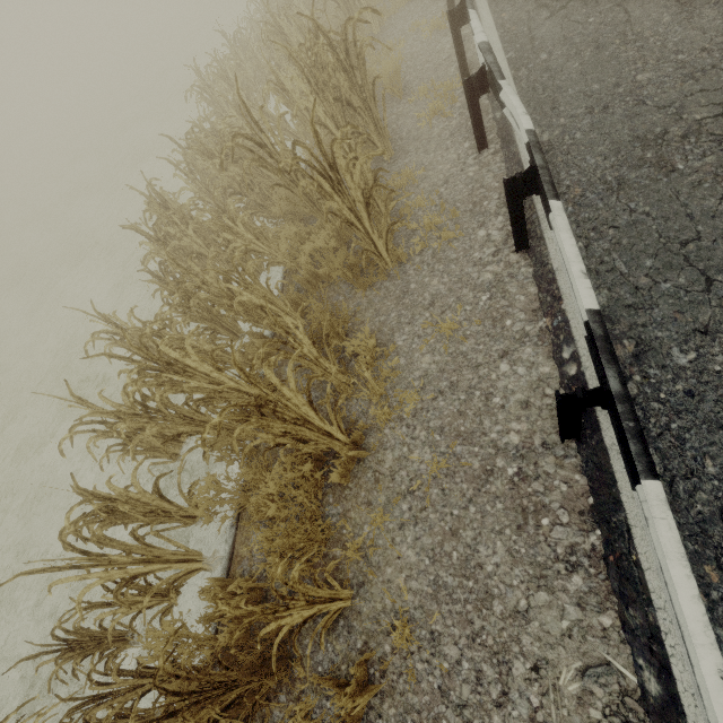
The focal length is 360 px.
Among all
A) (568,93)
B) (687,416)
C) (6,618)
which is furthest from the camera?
(6,618)

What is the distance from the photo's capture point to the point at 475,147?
4.91m

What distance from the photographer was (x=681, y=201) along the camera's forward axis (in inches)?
120

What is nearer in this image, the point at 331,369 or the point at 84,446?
the point at 331,369

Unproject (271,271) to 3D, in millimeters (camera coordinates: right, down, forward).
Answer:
(-1664, -1664, 6699)

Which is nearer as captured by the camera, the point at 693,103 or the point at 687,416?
the point at 687,416

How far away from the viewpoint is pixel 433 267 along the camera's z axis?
168 inches

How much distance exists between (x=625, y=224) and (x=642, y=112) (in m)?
1.45

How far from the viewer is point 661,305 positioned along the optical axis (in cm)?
276

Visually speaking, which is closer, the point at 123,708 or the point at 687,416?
the point at 687,416

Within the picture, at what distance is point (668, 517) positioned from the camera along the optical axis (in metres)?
1.63

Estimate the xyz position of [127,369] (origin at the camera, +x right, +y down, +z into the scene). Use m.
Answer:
(-2.72, 0.10, 4.20)

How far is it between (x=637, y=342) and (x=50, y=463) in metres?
9.96

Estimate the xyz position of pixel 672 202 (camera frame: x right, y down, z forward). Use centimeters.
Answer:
(264, -135, 307)

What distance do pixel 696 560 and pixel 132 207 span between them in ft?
54.1

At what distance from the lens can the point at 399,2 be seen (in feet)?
27.8

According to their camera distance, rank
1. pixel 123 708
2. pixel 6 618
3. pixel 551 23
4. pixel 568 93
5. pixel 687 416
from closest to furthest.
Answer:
pixel 687 416, pixel 123 708, pixel 568 93, pixel 551 23, pixel 6 618

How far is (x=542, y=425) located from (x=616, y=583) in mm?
1094

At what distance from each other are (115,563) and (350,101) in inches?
246

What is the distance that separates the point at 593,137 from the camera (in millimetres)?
3811

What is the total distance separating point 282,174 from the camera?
483 centimetres

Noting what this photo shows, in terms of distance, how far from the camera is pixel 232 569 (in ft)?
12.6

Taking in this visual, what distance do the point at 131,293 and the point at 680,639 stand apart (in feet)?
37.1
